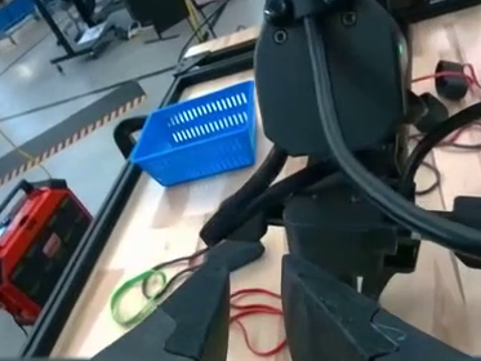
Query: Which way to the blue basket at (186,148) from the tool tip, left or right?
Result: left
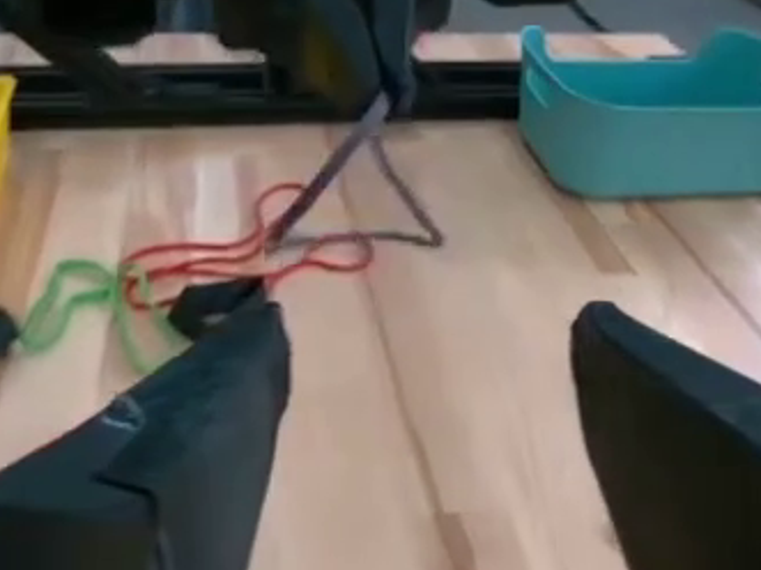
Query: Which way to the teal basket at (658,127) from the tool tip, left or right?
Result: right
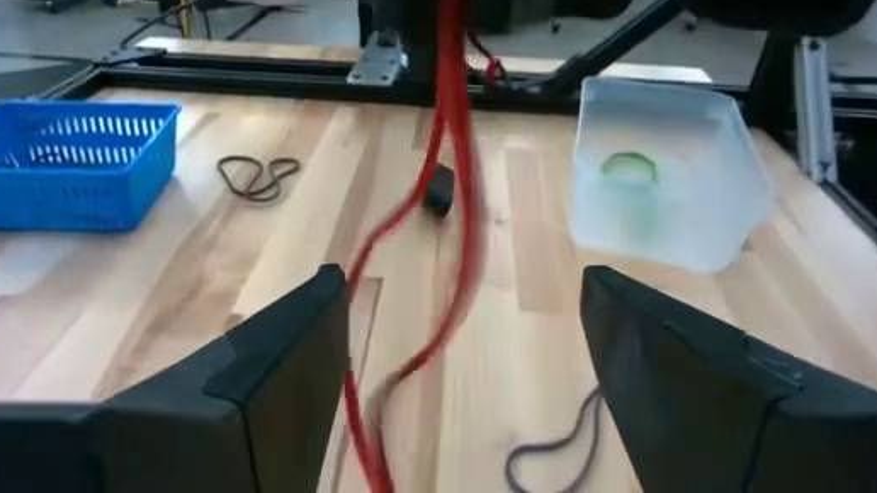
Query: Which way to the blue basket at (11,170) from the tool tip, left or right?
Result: left
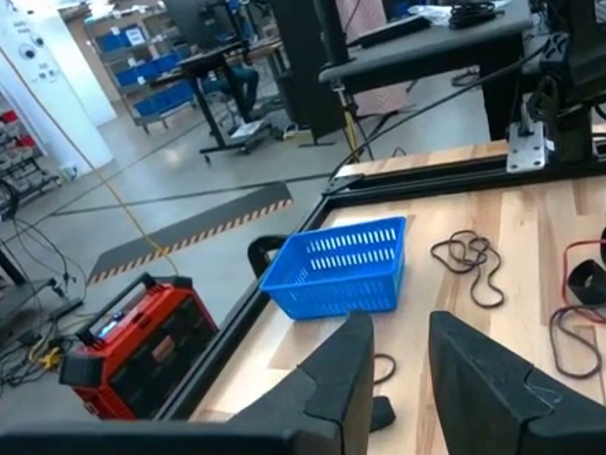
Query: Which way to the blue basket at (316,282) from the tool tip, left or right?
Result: left
